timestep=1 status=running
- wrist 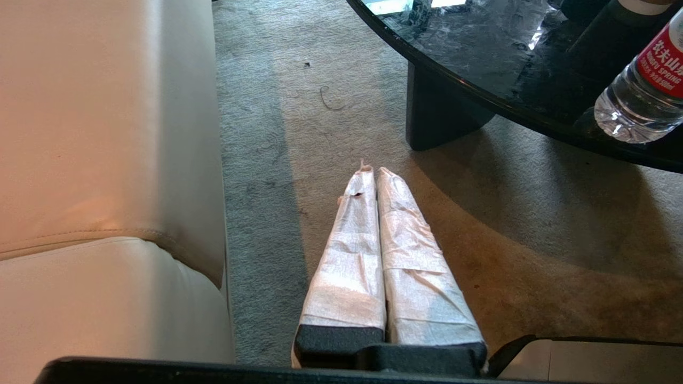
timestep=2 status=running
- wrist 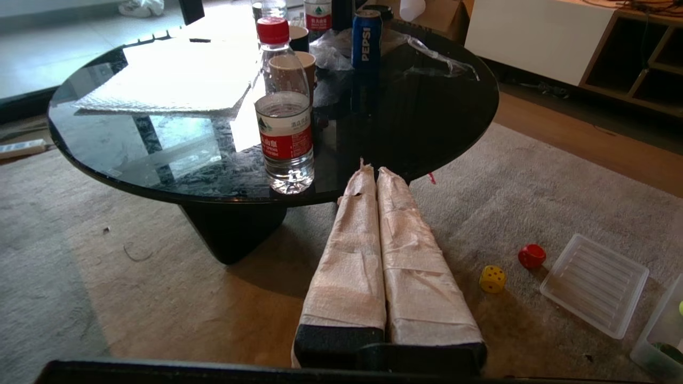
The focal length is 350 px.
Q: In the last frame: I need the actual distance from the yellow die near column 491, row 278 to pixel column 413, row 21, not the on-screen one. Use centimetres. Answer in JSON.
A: {"estimate_cm": 168.3}
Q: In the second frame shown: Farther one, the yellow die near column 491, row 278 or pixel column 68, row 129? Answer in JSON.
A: {"estimate": "yellow die near column 491, row 278"}
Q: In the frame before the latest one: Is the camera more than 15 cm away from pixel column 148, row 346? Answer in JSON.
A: {"estimate": true}
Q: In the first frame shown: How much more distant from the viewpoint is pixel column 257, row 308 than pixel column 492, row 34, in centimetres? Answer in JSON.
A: {"estimate_cm": 29.7}
